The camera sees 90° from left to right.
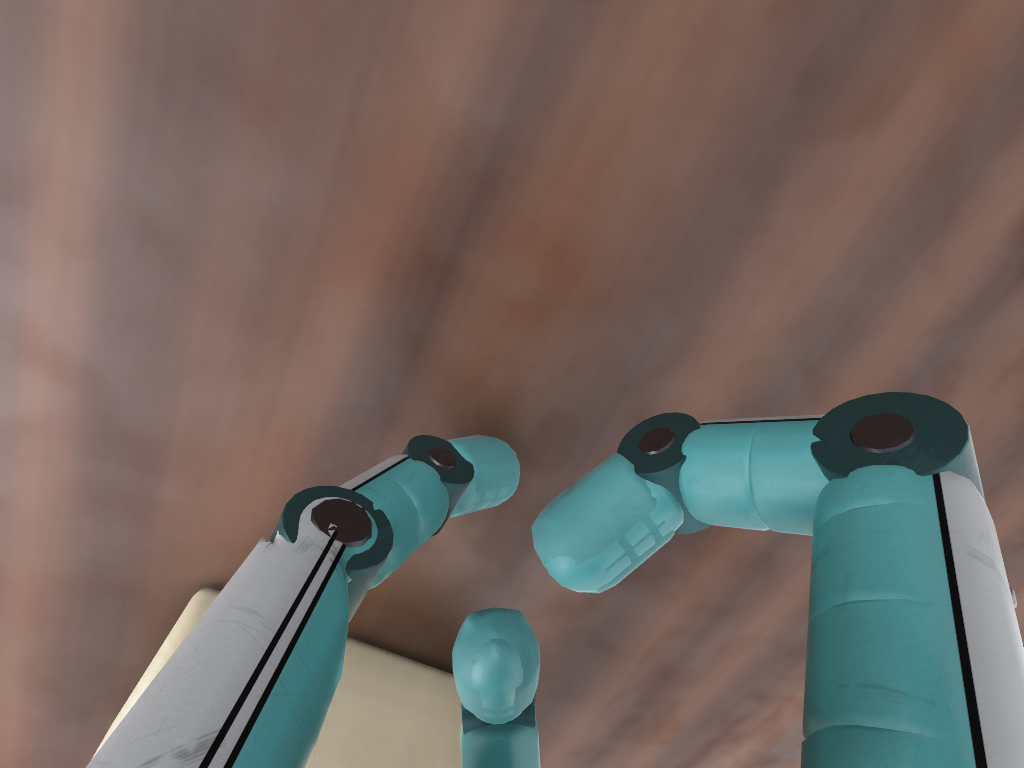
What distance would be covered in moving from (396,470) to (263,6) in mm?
94

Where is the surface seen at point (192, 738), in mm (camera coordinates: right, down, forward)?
(-31, 34, 49)

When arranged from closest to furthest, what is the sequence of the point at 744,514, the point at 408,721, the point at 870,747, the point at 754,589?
1. the point at 870,747
2. the point at 744,514
3. the point at 408,721
4. the point at 754,589

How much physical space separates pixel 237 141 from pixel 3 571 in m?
0.15

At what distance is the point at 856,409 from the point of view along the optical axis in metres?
0.08

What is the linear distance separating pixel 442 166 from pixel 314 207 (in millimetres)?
30

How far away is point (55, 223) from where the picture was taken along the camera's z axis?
0.365 ft

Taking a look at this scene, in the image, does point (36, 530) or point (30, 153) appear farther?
point (36, 530)

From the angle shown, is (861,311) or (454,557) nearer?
(861,311)

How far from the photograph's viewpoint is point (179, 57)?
0.330 ft

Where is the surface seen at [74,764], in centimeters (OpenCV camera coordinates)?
(-16.6, 14.4, 19.3)

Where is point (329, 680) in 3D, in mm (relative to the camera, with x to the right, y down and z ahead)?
(-23, 37, 64)

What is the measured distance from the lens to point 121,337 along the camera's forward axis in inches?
4.86

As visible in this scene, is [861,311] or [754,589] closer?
[861,311]

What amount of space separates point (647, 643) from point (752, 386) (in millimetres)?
110

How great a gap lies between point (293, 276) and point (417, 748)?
0.15 metres

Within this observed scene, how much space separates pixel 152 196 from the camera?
0.11 m

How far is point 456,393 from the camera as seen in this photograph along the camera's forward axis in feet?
0.46

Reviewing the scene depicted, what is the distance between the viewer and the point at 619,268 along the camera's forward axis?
0.420 ft

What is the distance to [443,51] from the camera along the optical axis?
10.4cm

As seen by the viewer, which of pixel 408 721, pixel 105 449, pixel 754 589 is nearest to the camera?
pixel 105 449

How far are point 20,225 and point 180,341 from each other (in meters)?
0.04

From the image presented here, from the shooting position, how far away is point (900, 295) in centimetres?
13.9
